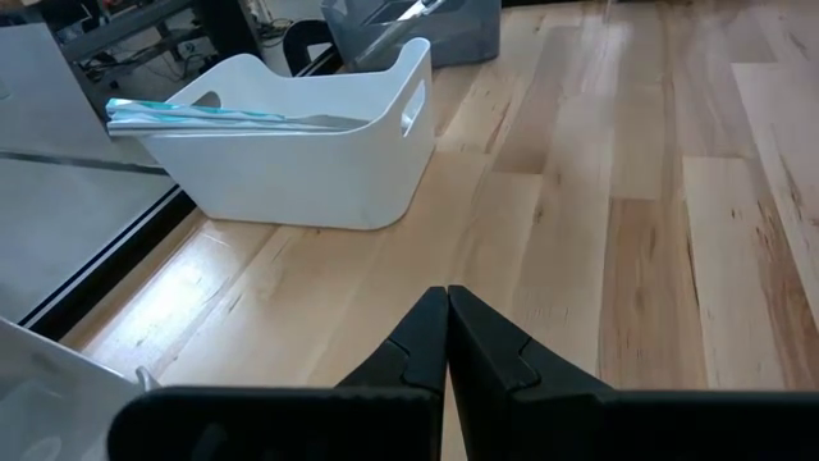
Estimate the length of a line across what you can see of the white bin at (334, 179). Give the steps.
True size ≈ 20.2 cm
Opposite edges: (154, 156), (433, 130)
Size in the image = √((433 - 154)² + (156 - 130)²) = 280 px
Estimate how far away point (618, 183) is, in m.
0.27
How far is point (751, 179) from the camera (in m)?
0.25
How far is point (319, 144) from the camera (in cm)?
23.6
